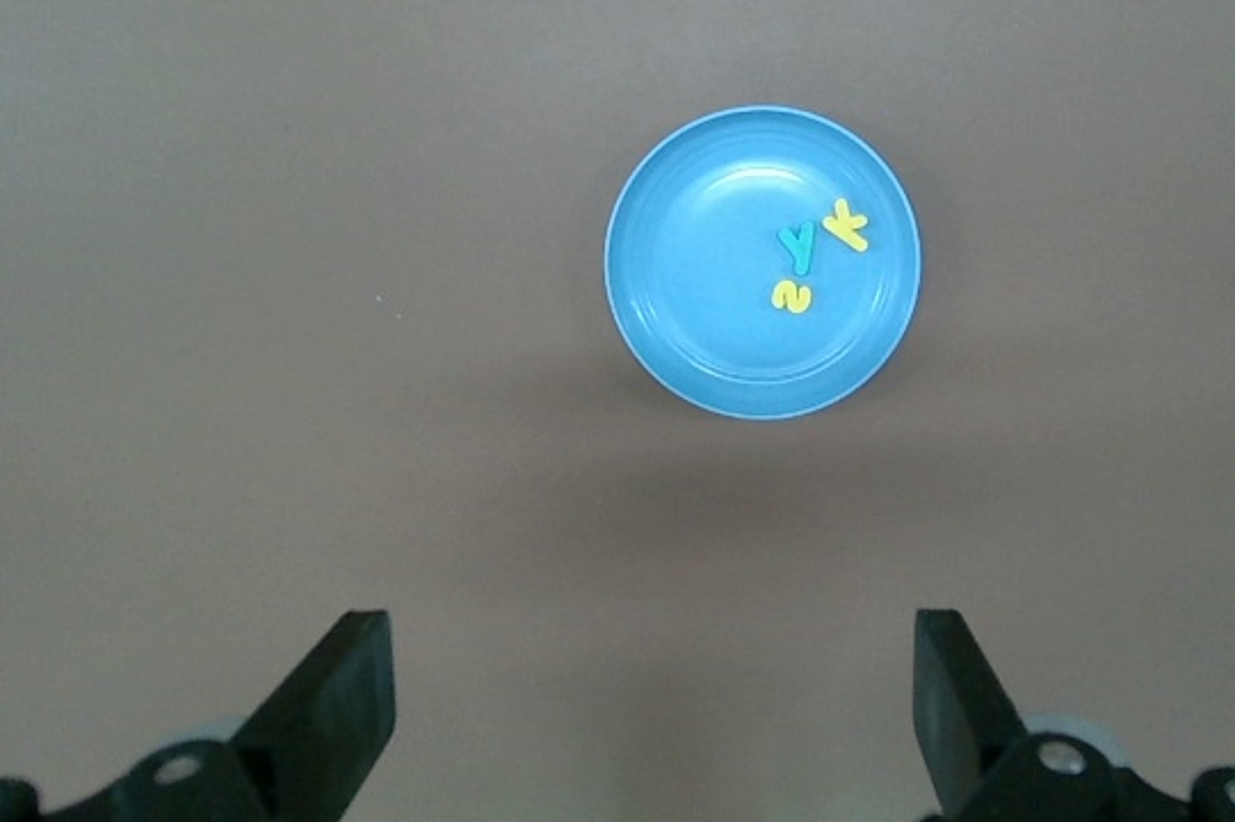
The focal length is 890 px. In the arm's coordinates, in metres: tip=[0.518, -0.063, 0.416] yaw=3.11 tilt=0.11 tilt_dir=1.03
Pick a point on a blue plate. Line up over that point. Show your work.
Blue plate: pixel (759, 297)
Going straight down, the gripper lands at: (732, 271)
Error right in the picture ≈ 0.017 m
Error up in the picture ≈ -0.017 m
Picture right, in the arm's axes = (cos(yaw), sin(yaw)) = (cos(3.11), sin(3.11)) = (-1.000, 0.032)
Picture up, in the arm's axes = (-sin(yaw), cos(yaw)) = (-0.032, -1.000)
Move = error right × picture right + error up × picture up = 0.017 × (-1.000, 0.032) + (-0.017) × (-0.032, -1.000) = (-0.016, 0.018) m
Goal = tip + move = (0.518, -0.063) + (-0.016, 0.018) = (0.502, -0.045) m
Distance to move = √((-0.016)² + 0.018²) = 0.024 m
Lined up to begin with (within 0.02 m)? 0.024 ≥ 0.02, so no
